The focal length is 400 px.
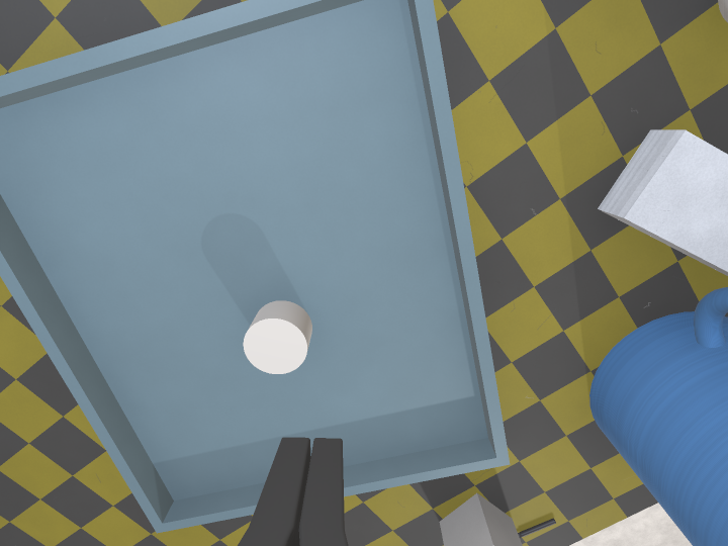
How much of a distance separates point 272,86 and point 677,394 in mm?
215

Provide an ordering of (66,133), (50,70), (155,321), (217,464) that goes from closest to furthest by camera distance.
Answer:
(50,70), (66,133), (155,321), (217,464)

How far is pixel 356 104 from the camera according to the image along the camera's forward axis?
167mm

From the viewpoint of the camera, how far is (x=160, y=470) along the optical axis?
0.771ft

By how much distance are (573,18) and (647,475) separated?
0.199 meters

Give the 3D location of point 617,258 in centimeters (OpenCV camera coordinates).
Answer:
(12.4, -0.7, 19.4)

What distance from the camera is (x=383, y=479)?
0.719 feet

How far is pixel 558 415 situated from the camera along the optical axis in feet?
0.742

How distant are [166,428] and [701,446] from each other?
0.253 meters

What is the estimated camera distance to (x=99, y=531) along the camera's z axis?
0.841 feet

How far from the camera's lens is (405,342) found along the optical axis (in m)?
0.206

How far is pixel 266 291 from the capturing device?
196 millimetres

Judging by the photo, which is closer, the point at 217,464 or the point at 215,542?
the point at 217,464

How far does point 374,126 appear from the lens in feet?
0.558

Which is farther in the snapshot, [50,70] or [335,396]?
[335,396]

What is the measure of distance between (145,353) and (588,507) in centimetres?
28.1

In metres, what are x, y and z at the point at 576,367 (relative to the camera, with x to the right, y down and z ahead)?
(0.115, 0.051, 0.215)
